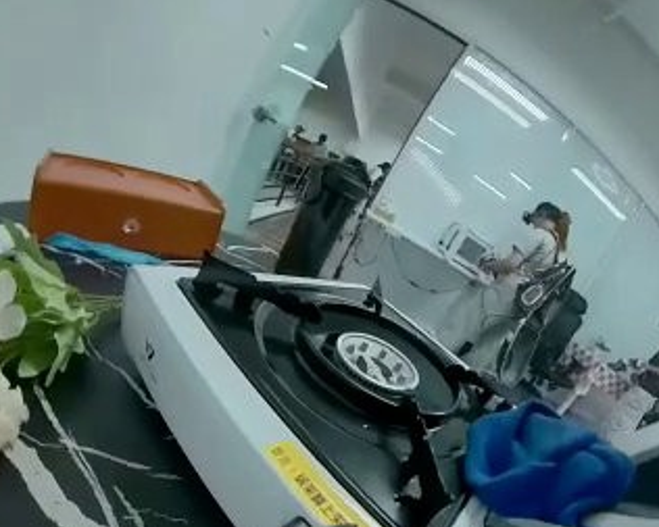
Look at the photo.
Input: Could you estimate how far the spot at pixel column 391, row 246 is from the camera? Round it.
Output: Around 237 centimetres
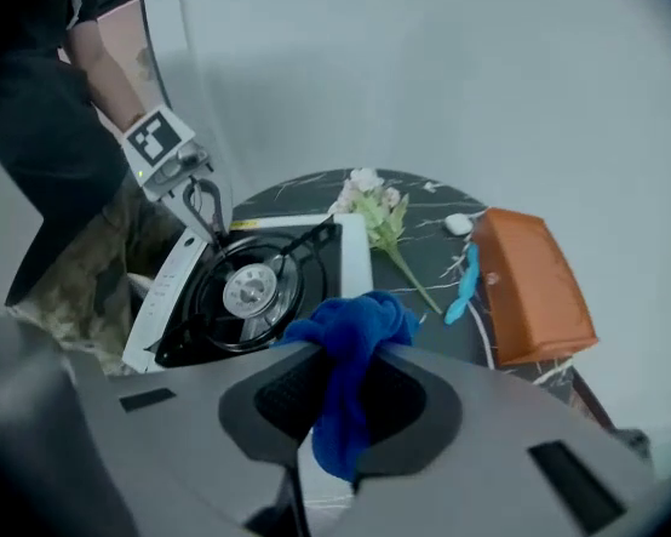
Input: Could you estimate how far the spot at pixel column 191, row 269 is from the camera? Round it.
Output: Around 24 centimetres
